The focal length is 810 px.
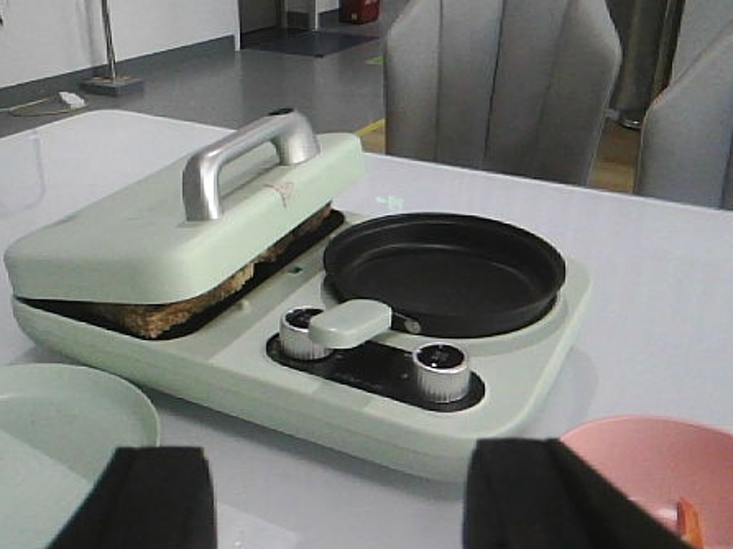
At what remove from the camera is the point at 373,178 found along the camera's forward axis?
3.106 feet

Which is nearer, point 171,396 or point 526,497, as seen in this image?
point 526,497

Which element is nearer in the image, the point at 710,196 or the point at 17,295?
the point at 17,295

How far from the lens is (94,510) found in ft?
0.297

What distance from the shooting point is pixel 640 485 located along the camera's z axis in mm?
432

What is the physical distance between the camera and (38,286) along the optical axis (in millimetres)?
511

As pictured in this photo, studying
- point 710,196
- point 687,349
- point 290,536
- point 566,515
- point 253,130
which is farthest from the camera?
point 710,196

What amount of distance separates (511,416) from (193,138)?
76.2cm

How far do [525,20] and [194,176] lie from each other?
1.450 meters

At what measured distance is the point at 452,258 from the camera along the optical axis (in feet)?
2.006

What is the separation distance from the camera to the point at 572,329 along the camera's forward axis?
52.5cm

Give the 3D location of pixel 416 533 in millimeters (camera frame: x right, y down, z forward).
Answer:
(26, 138, 432)

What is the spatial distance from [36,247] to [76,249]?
1.50 inches

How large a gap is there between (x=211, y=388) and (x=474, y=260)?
0.232 meters

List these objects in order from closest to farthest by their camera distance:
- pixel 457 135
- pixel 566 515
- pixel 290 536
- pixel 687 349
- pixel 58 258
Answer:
pixel 566 515, pixel 290 536, pixel 58 258, pixel 687 349, pixel 457 135

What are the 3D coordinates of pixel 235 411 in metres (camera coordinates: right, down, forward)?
(-0.078, 0.082, 0.476)

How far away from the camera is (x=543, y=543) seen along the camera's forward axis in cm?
8.9

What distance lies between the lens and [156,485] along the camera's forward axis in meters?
0.096

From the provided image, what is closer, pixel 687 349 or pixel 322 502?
pixel 322 502

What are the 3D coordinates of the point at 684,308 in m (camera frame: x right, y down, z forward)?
(0.255, 0.027, 0.670)

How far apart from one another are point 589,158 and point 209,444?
1.405 meters

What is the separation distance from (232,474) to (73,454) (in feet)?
0.317

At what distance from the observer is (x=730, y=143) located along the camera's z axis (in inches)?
49.74
